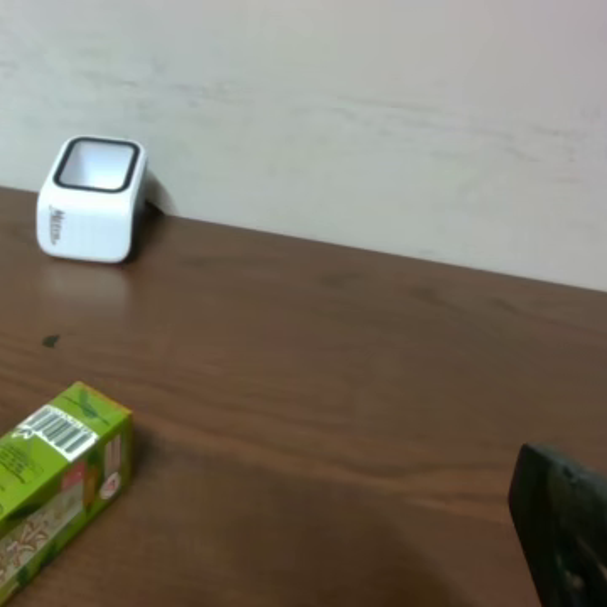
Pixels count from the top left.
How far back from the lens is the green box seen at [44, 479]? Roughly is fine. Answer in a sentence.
The green box seen at [44, 479] lies at roughly 22 cm from the camera.

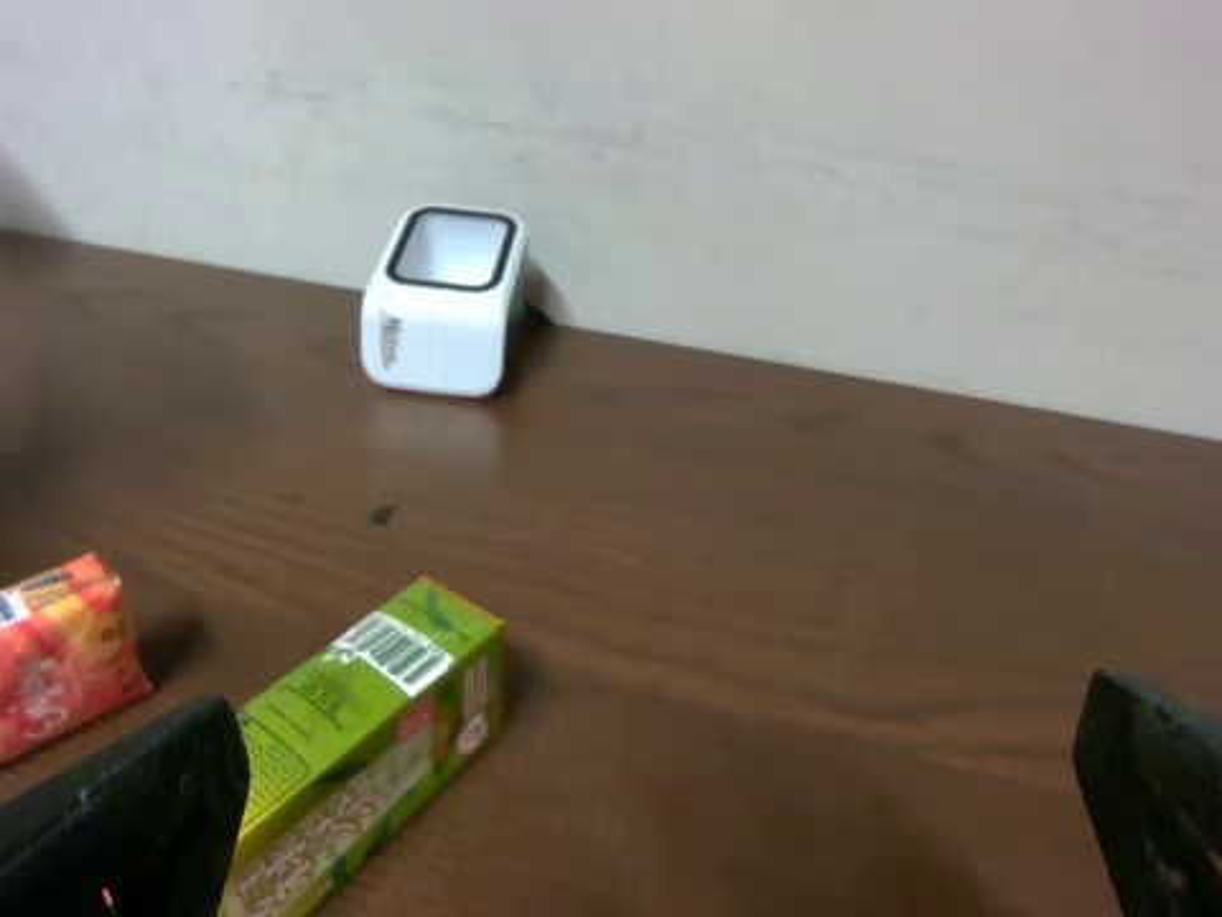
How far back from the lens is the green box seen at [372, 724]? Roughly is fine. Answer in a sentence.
The green box seen at [372, 724] lies at roughly 22 cm from the camera.

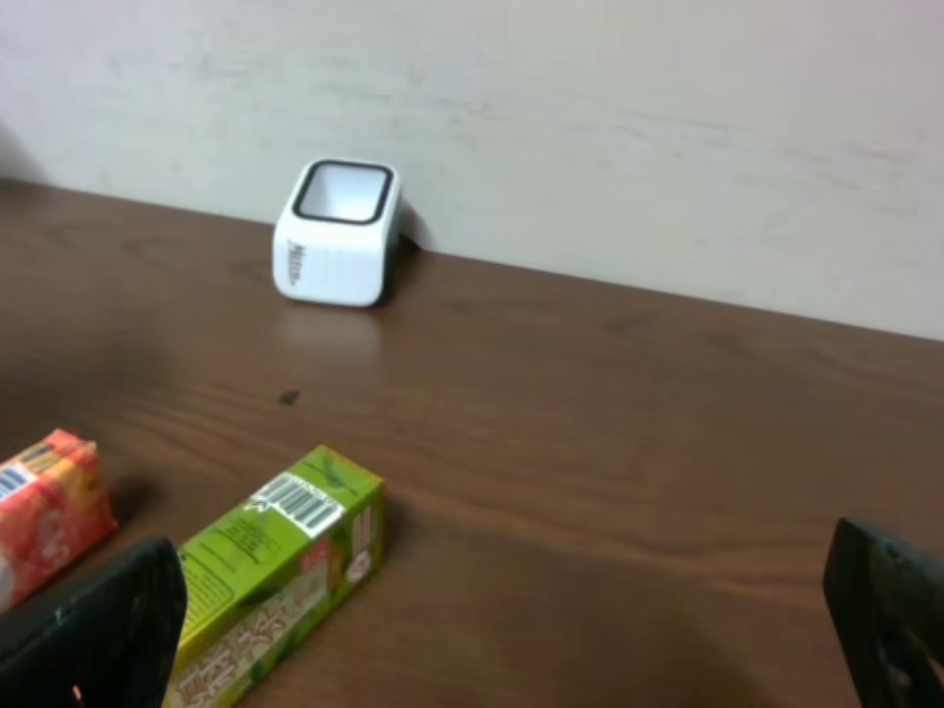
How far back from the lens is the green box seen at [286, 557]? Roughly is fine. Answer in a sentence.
The green box seen at [286, 557] lies at roughly 22 cm from the camera.

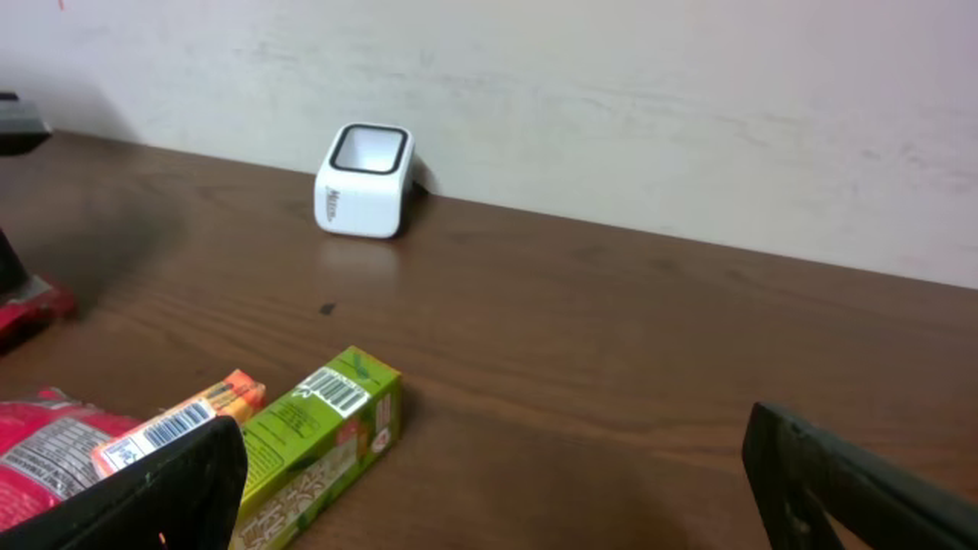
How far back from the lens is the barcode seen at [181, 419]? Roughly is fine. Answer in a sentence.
The barcode seen at [181, 419] lies at roughly 23 cm from the camera.

